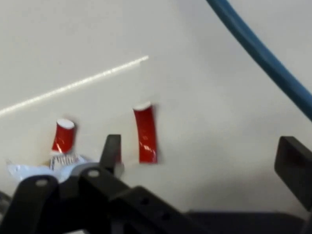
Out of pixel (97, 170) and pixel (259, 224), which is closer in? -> Pixel (259, 224).
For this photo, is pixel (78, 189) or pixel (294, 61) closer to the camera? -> Going with pixel (78, 189).
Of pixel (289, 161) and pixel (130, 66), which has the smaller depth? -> That's pixel (289, 161).
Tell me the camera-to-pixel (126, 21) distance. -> Looks like 23.1 centimeters.
